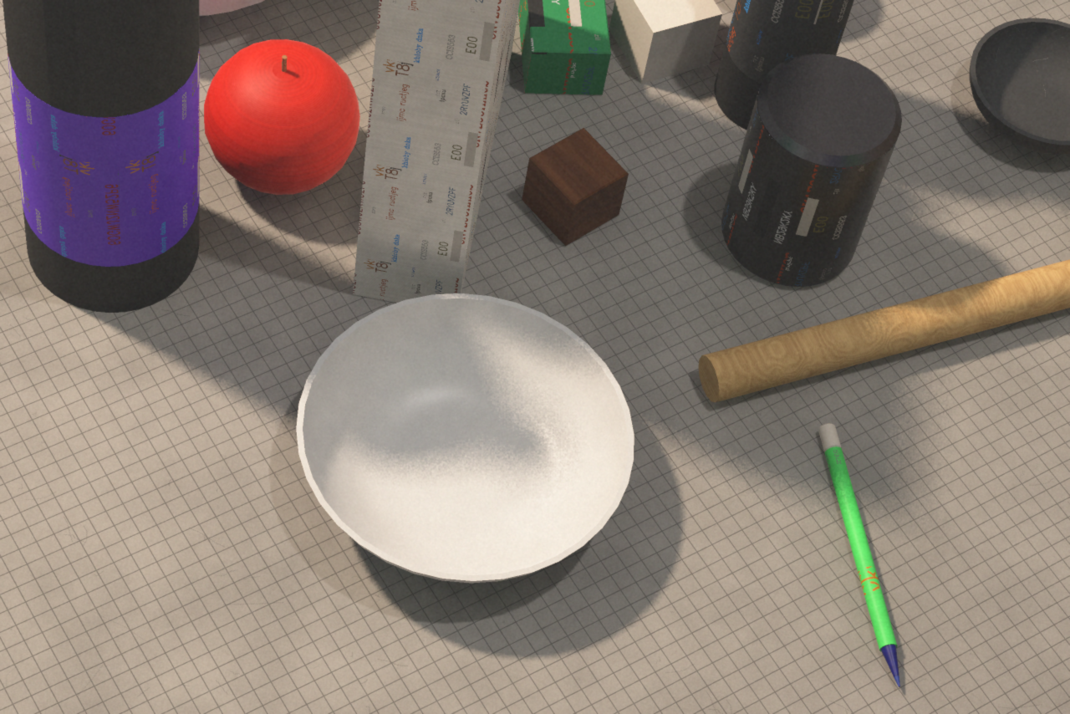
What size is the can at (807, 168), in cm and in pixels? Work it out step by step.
Real size ~ 12.5 cm
Edges: (766, 279), (848, 59)
Apparent size = sqrt((848 - 766)**2 + (279 - 59)**2) = 235 px
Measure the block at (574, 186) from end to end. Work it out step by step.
Real size ~ 5.3 cm
Edges: (541, 151), (607, 221)
Apparent size = sqrt((607 - 541)**2 + (221 - 151)**2) = 96 px
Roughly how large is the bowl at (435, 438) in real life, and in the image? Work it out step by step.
Real size ~ 16.2 cm
Edges: (298, 438), (633, 438)
Apparent size = 633 - 298 = 335 px
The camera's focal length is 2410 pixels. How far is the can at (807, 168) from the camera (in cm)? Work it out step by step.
Distance = focal length * real size / apparent size = 2410 * 12.5 / 235 = 128.2 cm
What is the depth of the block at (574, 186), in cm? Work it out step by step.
Distance = focal length * real size / apparent size = 2410 * 5.3 / 96 = 133.1 cm
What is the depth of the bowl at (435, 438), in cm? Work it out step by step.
Distance = focal length * real size / apparent size = 2410 * 16.2 / 335 = 116.5 cm
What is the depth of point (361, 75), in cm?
132.9
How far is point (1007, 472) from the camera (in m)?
1.23
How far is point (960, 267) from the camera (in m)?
1.30
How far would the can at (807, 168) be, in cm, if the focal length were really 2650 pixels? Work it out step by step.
Distance = focal length * real size / apparent size = 2650 * 12.5 / 235 = 141.0 cm
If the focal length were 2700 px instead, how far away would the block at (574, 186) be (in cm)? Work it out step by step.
Distance = focal length * real size / apparent size = 2700 * 5.3 / 96 = 149.1 cm
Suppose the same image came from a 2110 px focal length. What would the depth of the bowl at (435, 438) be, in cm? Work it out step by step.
Distance = focal length * real size / apparent size = 2110 * 16.2 / 335 = 102.0 cm
